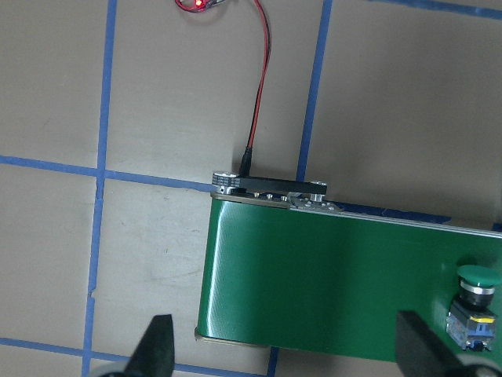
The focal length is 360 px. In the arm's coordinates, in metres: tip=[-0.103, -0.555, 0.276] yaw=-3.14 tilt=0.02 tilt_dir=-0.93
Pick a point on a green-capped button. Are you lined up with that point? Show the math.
Green-capped button: at (476, 275)
Where the gripper would land: (269, 225)
Offset right in the image ≈ 0.204 m
Offset up in the image ≈ -0.051 m
Image right, in the arm's axes = (cos(yaw), sin(yaw)) = (cos(-3.14), sin(-3.14)) = (-1.000, -0.002)
Image up, in the arm's axes = (-sin(yaw), cos(yaw)) = (0.002, -1.000)
Move = offset right · image right + offset up · image up = 0.204 · (-1.000, -0.002) + (-0.051) · (0.002, -1.000) = (-0.204, 0.051) m
Goal = tip + move = (-0.103, -0.555) + (-0.204, 0.051) = (-0.307, -0.504) m
Length of the move = √((-0.204)² + 0.051²) = 0.210 m
Lined up (within 0.02 m)? 0.210 ≥ 0.02, so no
